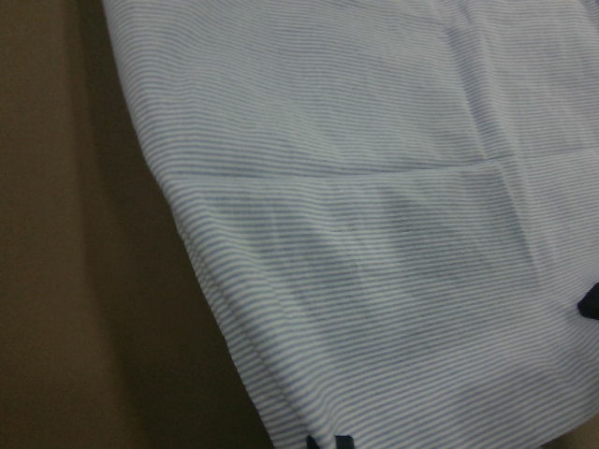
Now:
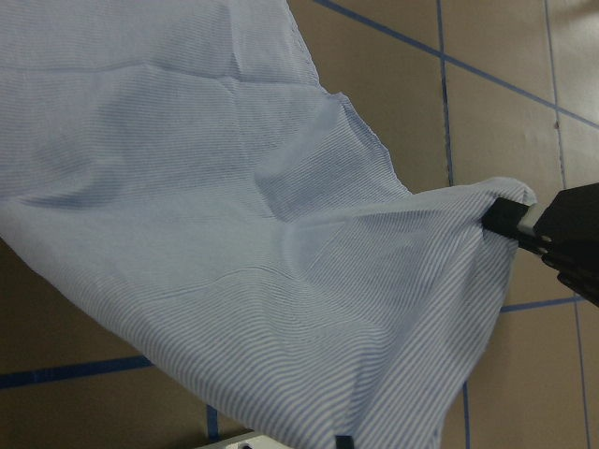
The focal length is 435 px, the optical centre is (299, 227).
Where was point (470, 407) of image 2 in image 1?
out of view
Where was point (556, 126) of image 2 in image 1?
out of view
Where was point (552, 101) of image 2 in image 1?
out of view
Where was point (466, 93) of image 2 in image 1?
out of view
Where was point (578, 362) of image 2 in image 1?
out of view
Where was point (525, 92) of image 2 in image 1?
out of view
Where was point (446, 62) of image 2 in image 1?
out of view
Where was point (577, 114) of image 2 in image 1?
out of view
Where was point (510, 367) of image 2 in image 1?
out of view
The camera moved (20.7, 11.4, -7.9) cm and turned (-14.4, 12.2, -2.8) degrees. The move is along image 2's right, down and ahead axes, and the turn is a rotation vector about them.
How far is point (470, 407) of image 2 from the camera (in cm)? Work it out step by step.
In image 1: out of view, so can't triangulate
Depth ~ 61.7 cm
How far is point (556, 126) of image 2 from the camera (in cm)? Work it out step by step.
In image 1: out of view, so can't triangulate
Depth ~ 90.3 cm
